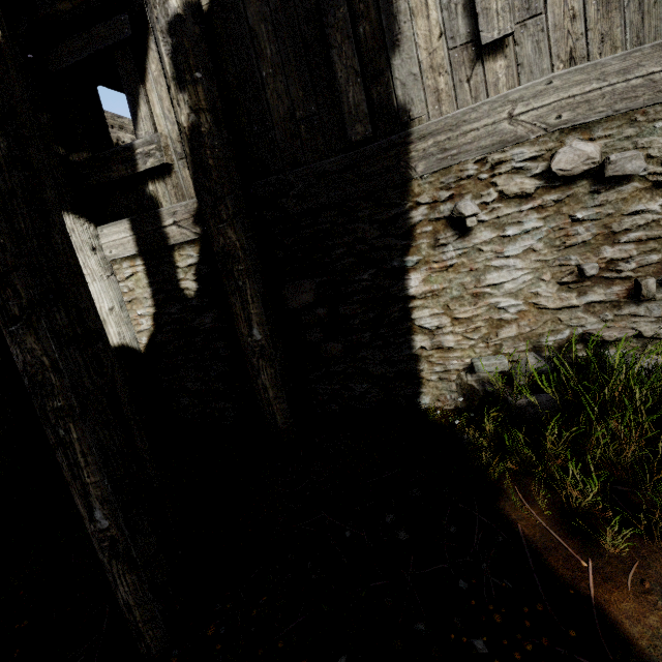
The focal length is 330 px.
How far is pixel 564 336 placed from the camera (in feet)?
10.3

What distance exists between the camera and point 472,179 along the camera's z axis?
301 cm

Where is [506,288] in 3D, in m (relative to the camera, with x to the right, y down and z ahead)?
(1.69, -0.41, 3.19)

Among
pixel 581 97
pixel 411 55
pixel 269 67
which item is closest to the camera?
pixel 581 97

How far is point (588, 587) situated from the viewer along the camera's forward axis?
6.08ft

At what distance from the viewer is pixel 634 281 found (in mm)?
2871

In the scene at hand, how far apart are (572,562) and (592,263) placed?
2344 mm

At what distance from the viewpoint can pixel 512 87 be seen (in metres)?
2.75

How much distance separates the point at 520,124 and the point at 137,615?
4.56 metres

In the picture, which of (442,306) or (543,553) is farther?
(442,306)

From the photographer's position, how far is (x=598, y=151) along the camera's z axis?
2664 millimetres

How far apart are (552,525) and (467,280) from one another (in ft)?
6.85

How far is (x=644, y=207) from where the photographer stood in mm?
2740

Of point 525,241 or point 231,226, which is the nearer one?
point 525,241

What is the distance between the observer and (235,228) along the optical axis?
3395 mm

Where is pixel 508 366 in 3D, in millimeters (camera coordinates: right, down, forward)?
(1748, 352, 3262)

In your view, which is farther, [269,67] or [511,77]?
[269,67]

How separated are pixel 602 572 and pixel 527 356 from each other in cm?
170

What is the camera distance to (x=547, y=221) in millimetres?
2957

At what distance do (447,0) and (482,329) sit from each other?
2.81 meters

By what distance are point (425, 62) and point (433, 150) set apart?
0.71 metres

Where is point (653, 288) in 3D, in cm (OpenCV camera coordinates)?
(271, -36, 279)

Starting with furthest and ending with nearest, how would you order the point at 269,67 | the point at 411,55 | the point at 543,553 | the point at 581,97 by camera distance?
the point at 269,67 → the point at 411,55 → the point at 581,97 → the point at 543,553
